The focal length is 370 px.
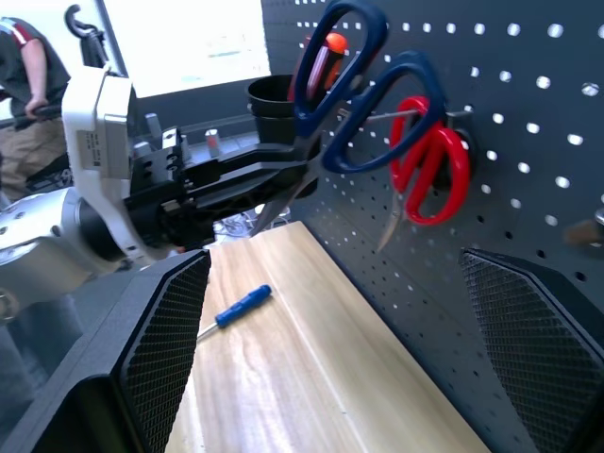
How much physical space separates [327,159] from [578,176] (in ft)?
0.407

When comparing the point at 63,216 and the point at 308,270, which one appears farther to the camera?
the point at 308,270

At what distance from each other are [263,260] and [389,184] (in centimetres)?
29.6

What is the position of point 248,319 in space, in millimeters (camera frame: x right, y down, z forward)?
(-62, 122, 481)

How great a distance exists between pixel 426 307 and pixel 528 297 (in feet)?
0.949

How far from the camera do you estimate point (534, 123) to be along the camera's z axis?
18.9 centimetres

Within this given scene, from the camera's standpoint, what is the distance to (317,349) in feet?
1.398

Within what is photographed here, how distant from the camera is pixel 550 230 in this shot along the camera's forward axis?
19.9 centimetres

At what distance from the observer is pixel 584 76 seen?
0.532ft

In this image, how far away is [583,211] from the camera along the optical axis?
180 mm

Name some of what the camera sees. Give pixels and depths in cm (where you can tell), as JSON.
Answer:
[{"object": "blue-handled screwdriver", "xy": [241, 306], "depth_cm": 48.7}, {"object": "person", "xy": [28, 85]}]

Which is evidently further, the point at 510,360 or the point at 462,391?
the point at 462,391

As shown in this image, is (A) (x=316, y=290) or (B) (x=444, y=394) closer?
(B) (x=444, y=394)

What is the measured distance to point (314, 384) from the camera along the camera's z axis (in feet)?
1.275

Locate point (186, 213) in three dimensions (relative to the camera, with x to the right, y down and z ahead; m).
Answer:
(-0.063, -0.007, 0.211)

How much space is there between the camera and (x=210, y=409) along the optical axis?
0.380 metres

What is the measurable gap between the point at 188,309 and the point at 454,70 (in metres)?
0.217

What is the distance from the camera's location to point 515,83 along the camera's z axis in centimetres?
19.2
